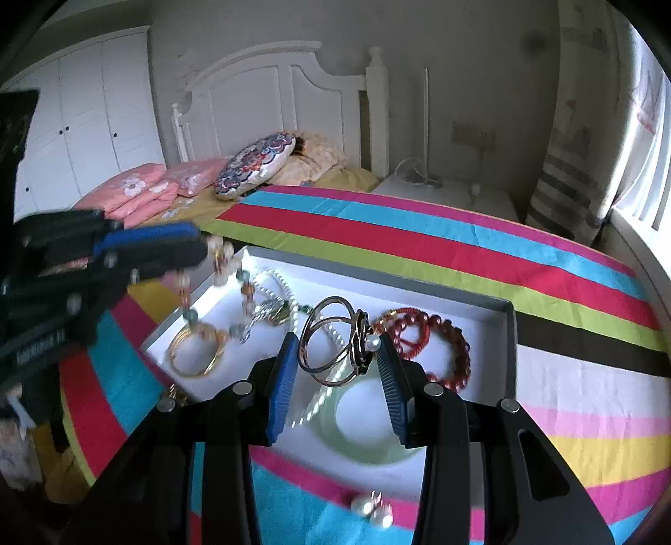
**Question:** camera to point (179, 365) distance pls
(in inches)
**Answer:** 7.8 in

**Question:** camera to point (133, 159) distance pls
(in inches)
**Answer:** 57.9 in

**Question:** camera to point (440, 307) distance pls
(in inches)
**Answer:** 8.8 in

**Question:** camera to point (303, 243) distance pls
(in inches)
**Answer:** 13.7 in

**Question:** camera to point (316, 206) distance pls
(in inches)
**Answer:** 17.3 in

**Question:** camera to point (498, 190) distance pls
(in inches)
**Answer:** 34.1 in

